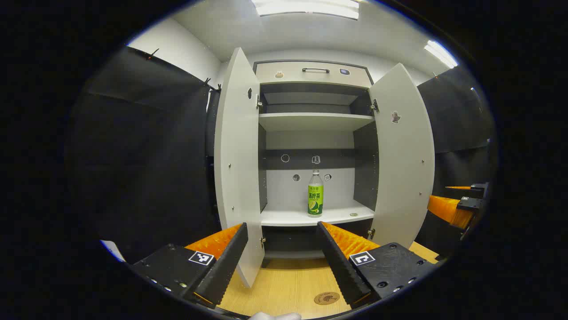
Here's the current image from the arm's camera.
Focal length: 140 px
Depth reading at the point at <316, 70>?
44.8 centimetres
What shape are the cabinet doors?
They are tall rectangles.
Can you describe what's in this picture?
A wide-angle view from a gripper shows an open cabinet with a green bottle on one of its shelves and black and orange gripper fingers in front.
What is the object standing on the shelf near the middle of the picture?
A green bottle
Is distance camera to the surface at <209, 114> smaller than 50 centimetres?
no
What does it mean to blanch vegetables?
Boil them briefly, then cool them quickly in ice water
